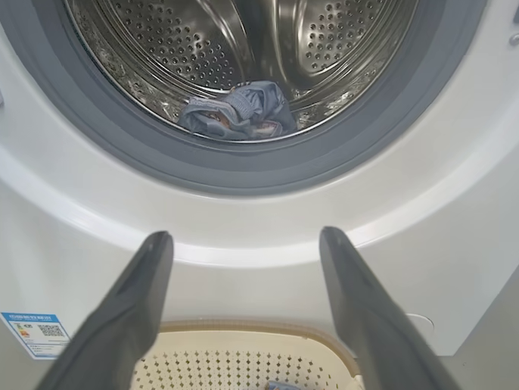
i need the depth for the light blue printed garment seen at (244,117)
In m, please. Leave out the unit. 0.384
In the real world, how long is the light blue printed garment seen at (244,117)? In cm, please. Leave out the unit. 12.1
